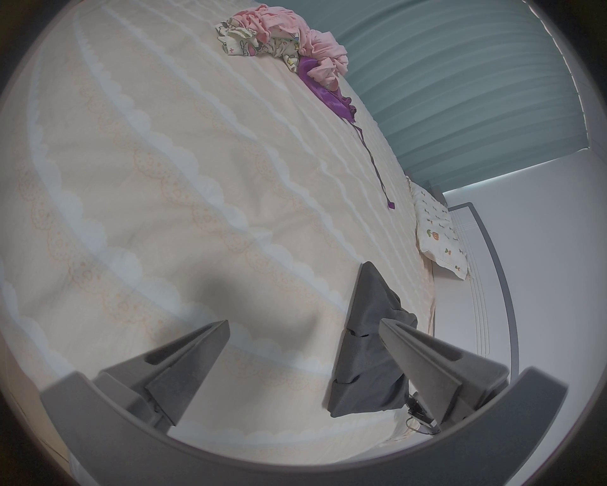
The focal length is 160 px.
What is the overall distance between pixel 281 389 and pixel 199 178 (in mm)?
180

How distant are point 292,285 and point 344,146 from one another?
0.311 meters

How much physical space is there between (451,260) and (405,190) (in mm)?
455

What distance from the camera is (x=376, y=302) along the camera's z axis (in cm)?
20.0

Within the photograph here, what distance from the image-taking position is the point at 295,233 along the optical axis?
163mm

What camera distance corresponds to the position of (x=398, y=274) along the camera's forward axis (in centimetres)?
37.8

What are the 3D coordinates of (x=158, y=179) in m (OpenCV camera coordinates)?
(-0.096, -0.043, 0.083)

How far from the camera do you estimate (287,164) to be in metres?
0.174

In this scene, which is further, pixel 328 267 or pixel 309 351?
pixel 328 267

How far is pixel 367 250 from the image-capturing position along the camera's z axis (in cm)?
26.7

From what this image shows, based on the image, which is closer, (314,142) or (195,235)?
(195,235)

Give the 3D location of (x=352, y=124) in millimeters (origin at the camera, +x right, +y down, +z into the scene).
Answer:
(150, -358, 416)

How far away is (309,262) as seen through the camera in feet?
0.553

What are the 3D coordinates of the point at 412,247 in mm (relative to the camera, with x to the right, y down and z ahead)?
(431, 18, 576)

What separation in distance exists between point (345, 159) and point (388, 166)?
484 mm

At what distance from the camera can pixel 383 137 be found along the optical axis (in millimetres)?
843

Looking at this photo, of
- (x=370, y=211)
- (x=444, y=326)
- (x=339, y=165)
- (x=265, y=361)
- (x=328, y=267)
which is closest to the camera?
(x=265, y=361)

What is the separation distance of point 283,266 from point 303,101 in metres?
0.301

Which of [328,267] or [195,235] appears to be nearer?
[195,235]

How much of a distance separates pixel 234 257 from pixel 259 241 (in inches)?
1.05

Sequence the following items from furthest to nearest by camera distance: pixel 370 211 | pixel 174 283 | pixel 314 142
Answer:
pixel 370 211 > pixel 314 142 > pixel 174 283

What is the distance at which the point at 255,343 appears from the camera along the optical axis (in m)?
0.108

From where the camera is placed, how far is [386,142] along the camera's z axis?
0.881 m
